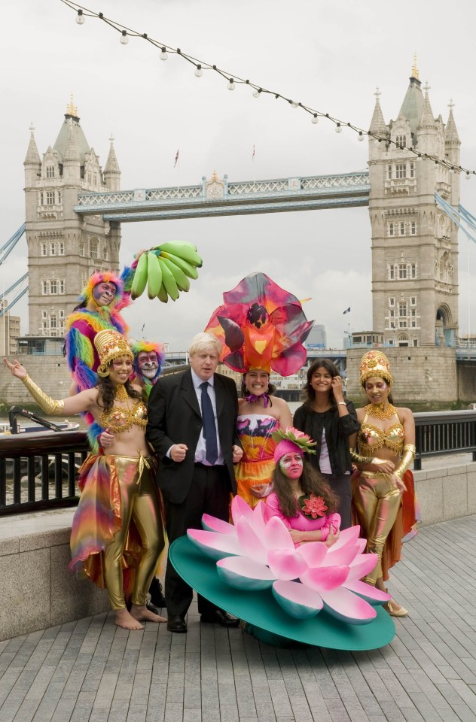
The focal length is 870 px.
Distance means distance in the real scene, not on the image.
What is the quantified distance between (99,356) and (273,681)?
1858mm

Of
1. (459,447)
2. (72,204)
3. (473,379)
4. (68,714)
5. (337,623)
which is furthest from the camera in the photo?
(72,204)

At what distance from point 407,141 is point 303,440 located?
54.1 metres

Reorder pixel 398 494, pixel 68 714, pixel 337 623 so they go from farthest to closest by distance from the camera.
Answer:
pixel 398 494 → pixel 337 623 → pixel 68 714

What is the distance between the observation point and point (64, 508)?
16.4 feet

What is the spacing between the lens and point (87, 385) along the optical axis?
484 cm

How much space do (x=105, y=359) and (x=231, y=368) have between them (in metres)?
0.69

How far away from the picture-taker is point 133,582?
14.7ft

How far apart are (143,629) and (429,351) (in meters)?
47.9

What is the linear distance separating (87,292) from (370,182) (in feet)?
171

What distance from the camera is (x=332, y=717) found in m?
3.25

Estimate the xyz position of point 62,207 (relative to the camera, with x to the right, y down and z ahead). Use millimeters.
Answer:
(-12946, -11387, 64188)

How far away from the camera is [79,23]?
5.91 m

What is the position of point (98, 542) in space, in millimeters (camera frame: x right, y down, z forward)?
(-686, 893, 4262)

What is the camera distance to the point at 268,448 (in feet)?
15.0

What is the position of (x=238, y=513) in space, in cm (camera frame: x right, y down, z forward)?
(0, 73, 413)

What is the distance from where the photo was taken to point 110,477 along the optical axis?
4.29 meters

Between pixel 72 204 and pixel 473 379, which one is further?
pixel 72 204

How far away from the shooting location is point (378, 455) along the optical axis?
15.7ft

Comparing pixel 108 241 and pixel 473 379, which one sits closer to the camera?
pixel 473 379

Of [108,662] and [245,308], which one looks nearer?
[108,662]

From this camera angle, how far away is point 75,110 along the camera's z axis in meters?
70.7

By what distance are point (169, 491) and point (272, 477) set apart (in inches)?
20.3
